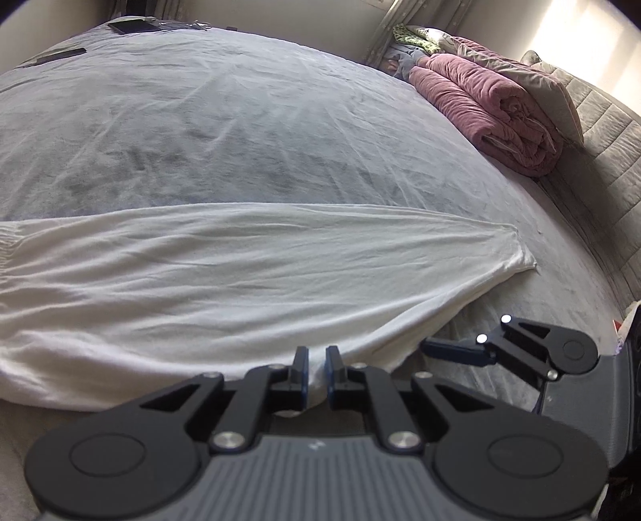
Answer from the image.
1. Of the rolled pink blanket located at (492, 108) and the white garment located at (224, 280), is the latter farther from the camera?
no
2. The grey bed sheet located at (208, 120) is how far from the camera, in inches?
I'd say 13.0 inches.
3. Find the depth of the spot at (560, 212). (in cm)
Close to 85.9 centimeters.
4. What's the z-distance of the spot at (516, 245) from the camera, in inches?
The spot at (516, 245) sits about 17.4 inches away.
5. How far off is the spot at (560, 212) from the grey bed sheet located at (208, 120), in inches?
About 48.1 inches, straight-line.
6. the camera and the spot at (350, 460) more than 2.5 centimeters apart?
yes
